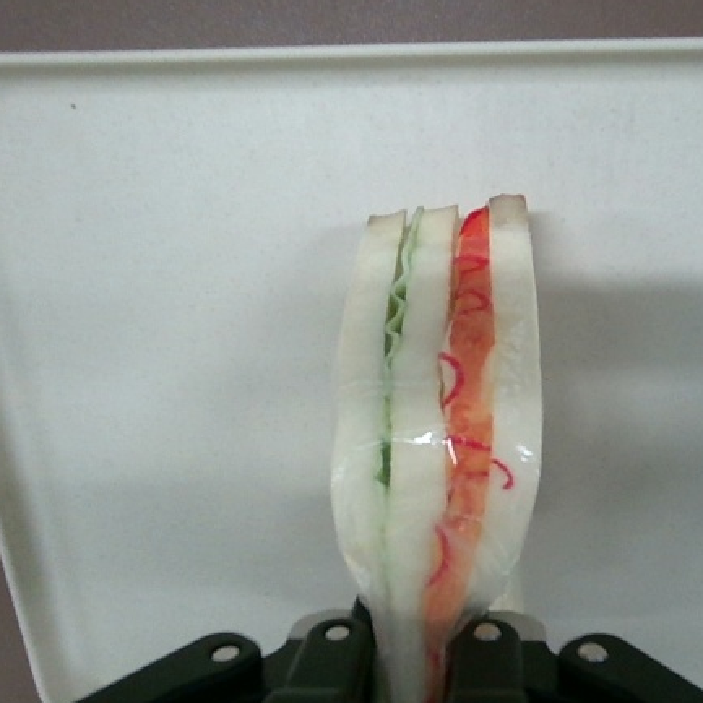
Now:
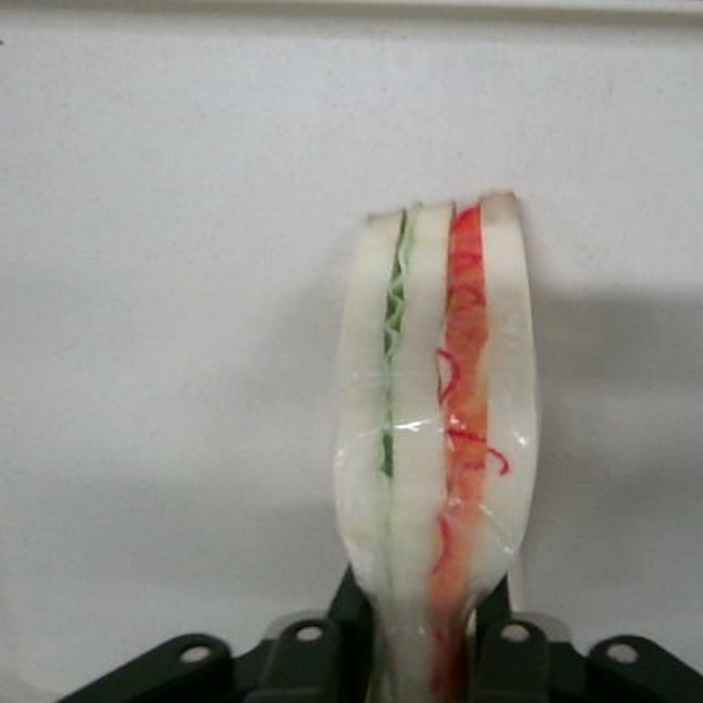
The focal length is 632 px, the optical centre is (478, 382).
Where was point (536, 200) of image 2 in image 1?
[566, 224]
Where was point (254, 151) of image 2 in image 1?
[303, 192]
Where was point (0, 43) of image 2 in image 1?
[73, 106]
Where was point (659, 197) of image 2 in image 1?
[681, 216]
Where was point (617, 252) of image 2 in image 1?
[643, 269]
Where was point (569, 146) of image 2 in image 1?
[594, 174]
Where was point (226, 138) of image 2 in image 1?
[278, 181]
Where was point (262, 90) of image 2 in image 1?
[310, 135]
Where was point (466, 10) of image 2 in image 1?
[496, 54]
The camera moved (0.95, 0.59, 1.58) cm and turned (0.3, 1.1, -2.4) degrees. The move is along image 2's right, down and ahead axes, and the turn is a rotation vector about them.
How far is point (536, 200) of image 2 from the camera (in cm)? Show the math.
Same point in image 1: (566, 224)
Lens distortion: small
With the camera's turn undone = (566, 224) rotated by (-0.3, -1.1, 2.4) degrees = (560, 231)
Parallax in y = 231 - 200 = 31 px
Pixels from centre = 231 - 382 = -151 px
Depth = (focal length * move down - pixels from centre * move ahead) / parallax = (632 * 0.59 - (-151) * 1.58) / 31 = (372.88 - (-238.58)) / 31 = 611.46 / 31 = 19.7 cm
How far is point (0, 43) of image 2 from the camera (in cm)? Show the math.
Same point in image 1: (73, 106)
Lens distortion: small
With the camera's turn undone = (73, 106) rotated by (-0.3, -1.1, 2.4) degrees = (69, 89)
Parallax in x = 69 - 0 = 69 px
Pixels from centre = 69 - 478 = -409 px
Depth = (focal length * move right - pixels from centre * move ahead) / parallax = (632 * 0.95 - (-409) * 1.58) / 69 = (600.4 - (-646.22)) / 69 = 1246.62 / 69 = 18.1 cm
